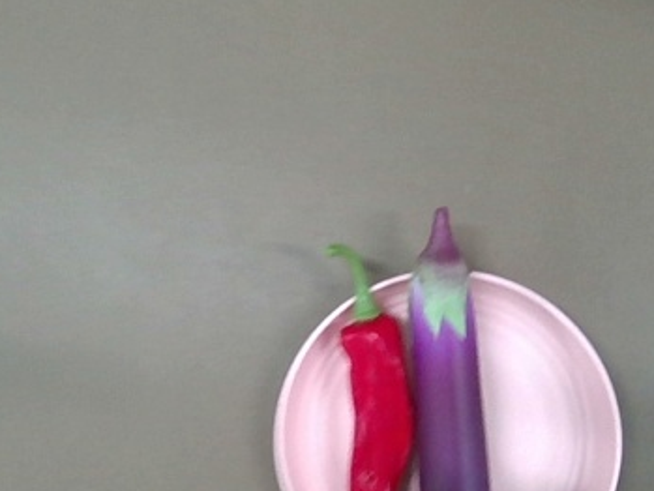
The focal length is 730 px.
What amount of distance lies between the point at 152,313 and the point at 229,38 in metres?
0.185

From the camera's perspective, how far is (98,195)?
47.7 centimetres

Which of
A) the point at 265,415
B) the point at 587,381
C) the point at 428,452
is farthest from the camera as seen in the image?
the point at 265,415

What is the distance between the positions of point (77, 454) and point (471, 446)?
25.2 cm

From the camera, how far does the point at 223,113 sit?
47.6cm

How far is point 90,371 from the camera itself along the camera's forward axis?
18.30 inches

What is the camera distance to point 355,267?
0.417m

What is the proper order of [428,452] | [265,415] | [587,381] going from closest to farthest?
[428,452], [587,381], [265,415]

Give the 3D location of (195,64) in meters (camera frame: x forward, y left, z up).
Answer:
(0.481, 0.085, 0.116)

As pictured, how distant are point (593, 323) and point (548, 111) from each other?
13.4cm

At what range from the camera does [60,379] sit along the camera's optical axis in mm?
466

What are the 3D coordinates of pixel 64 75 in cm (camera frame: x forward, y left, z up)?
(48.8, 17.4, 11.1)

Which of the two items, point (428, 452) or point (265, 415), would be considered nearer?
point (428, 452)

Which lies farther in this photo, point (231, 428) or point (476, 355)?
point (231, 428)

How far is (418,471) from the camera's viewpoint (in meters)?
0.396

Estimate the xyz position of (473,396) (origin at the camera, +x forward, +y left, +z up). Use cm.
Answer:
(38.9, -7.9, -8.2)

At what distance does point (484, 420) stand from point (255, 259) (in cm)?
17.3

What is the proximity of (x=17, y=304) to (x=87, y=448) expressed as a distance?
105 mm

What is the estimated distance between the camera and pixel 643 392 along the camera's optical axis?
43.4cm

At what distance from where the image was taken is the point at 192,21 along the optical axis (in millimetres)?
484

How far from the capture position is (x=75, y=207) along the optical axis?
1.567ft

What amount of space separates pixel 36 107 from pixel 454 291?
0.301m
